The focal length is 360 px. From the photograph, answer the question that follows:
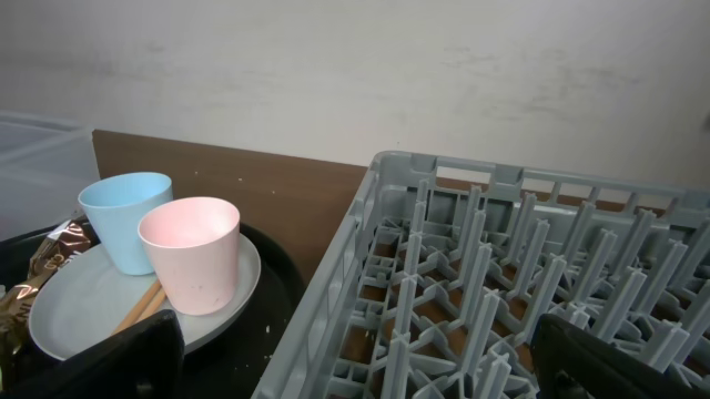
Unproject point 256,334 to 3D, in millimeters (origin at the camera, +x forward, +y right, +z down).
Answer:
(305, -81, 116)

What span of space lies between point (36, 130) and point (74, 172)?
11.2 centimetres

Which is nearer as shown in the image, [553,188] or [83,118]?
[553,188]

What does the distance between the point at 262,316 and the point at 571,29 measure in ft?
1.772

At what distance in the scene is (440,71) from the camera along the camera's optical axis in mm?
553

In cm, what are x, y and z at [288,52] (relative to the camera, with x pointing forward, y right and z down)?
(59.3, -10.4, -24.1)

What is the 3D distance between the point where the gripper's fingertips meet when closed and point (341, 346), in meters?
0.212

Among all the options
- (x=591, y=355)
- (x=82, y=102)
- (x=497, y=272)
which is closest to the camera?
(x=591, y=355)

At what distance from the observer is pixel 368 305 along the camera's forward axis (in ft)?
1.091

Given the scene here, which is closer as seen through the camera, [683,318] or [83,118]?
[683,318]

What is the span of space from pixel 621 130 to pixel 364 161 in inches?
15.73

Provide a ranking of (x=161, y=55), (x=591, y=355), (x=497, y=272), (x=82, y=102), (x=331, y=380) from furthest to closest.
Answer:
(x=82, y=102)
(x=161, y=55)
(x=497, y=272)
(x=331, y=380)
(x=591, y=355)

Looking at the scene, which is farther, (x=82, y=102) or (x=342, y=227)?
(x=82, y=102)

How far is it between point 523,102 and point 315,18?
13.62 inches

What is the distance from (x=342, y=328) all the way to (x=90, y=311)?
226 mm

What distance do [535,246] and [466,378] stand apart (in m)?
0.161

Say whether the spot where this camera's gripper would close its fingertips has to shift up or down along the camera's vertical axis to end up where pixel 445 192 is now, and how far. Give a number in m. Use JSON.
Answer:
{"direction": "up", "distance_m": 0.042}

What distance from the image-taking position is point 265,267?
1.246 ft

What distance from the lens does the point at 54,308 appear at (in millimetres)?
307

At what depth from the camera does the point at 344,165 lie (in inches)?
25.50

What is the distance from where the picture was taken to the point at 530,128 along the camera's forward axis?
56.1 centimetres

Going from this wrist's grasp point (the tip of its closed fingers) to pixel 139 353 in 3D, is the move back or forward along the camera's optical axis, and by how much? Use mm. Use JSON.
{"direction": "back", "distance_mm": 18}

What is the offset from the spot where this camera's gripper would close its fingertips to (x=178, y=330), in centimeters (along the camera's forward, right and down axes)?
(0.1, -4.6, 0.1)

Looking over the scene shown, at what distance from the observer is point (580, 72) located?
0.512m

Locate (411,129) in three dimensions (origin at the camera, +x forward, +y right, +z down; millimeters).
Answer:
(603, 99, -116)

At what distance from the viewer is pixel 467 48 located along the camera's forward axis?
1.741 feet

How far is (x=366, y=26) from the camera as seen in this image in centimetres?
54.8
